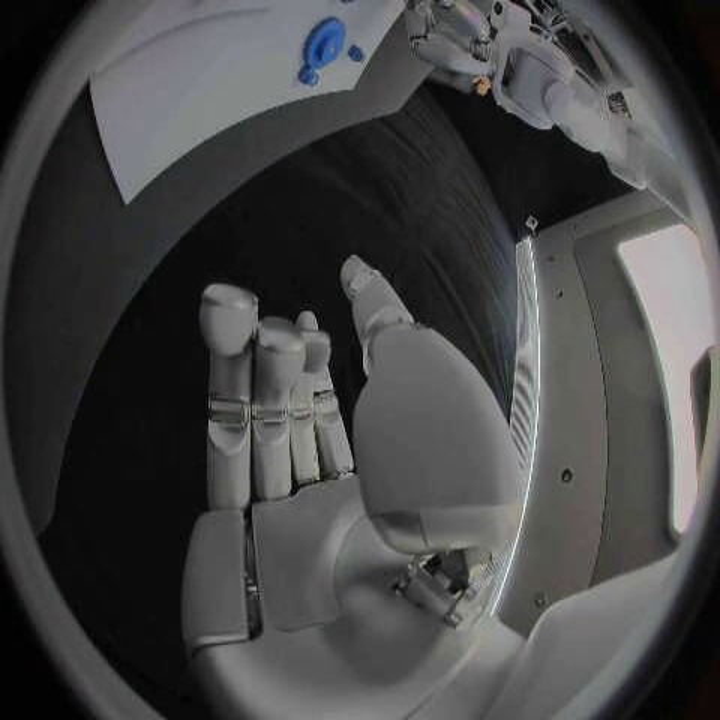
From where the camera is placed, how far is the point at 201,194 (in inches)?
7.45

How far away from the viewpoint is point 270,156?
10.26 inches

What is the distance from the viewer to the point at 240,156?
0.20 m

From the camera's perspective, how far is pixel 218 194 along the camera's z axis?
0.22 metres

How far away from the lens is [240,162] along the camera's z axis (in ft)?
0.70

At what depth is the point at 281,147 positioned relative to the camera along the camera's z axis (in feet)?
0.86
